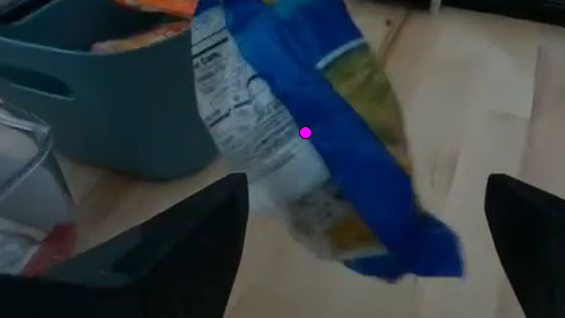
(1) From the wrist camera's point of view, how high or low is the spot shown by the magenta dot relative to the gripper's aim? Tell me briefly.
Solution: The spot shown by the magenta dot is 0.8 inches up.
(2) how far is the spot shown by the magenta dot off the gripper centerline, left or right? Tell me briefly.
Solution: Best guess: 0.7 inches left.
